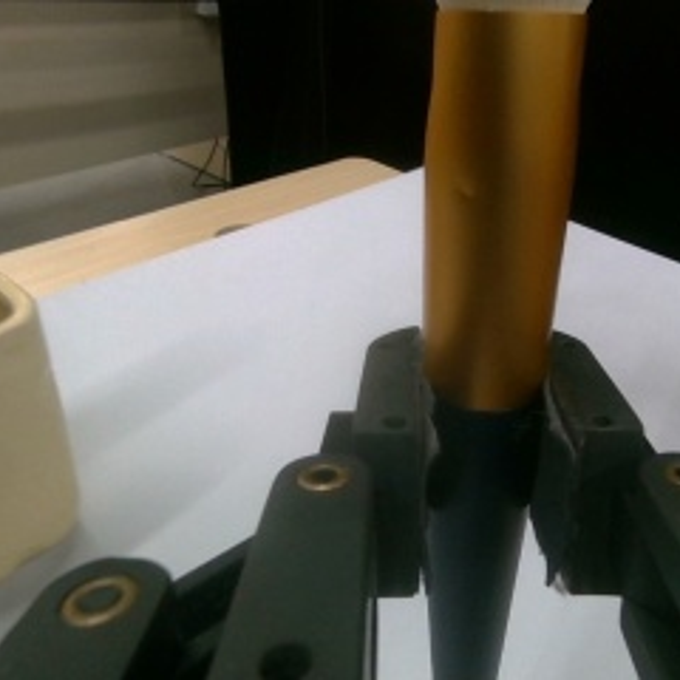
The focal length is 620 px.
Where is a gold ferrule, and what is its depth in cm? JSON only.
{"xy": [508, 52], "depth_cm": 6.6}
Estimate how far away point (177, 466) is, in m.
0.289
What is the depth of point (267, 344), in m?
0.376
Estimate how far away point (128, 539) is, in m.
0.254
